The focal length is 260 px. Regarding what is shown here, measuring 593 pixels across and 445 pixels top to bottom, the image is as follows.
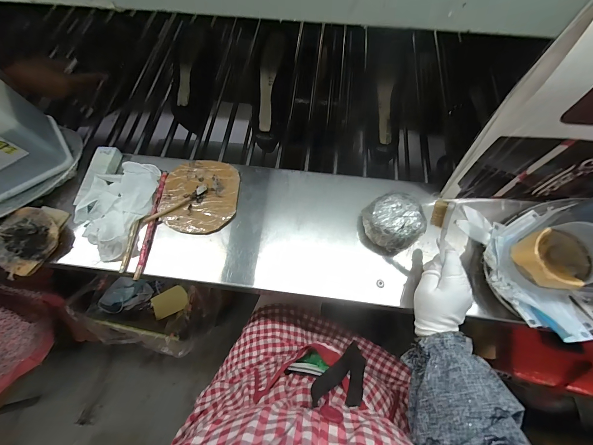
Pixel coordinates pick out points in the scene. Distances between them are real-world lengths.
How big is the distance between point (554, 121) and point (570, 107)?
0.022 meters

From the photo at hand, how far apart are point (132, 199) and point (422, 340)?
539 mm

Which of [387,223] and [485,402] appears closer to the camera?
[485,402]

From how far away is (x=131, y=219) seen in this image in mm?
475

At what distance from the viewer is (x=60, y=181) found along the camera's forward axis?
0.508m

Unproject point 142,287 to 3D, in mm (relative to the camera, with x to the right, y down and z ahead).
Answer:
(-501, 210, 861)

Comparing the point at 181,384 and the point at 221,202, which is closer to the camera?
the point at 221,202

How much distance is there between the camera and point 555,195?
1.582ft

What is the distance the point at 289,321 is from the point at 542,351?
0.572m

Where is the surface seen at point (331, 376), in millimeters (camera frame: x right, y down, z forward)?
(50, 222, 381)

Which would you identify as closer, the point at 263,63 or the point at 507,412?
the point at 507,412

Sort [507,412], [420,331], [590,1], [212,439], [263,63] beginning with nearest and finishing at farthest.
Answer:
[212,439] → [590,1] → [507,412] → [420,331] → [263,63]

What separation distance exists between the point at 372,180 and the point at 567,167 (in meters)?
0.300

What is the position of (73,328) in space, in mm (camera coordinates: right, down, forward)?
(-838, 396, 992)

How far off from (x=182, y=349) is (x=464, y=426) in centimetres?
71.8

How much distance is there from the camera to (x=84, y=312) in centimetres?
80.8

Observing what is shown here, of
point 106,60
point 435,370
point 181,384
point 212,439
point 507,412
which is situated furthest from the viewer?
point 181,384

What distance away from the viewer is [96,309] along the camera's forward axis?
2.556ft

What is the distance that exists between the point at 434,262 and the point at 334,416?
261 millimetres

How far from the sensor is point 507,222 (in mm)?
465

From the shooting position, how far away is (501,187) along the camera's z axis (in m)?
0.480

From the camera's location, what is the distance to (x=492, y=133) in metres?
0.383

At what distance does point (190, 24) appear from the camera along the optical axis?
568 mm
